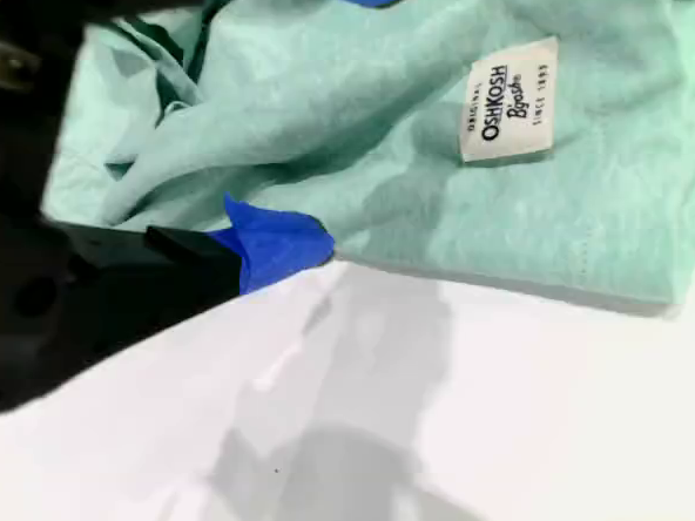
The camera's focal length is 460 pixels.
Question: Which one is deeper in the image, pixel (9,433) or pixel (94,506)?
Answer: Pixel (9,433).

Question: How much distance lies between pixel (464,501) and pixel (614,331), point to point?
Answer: ~47 mm.

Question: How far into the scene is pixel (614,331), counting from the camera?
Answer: ~94 mm.

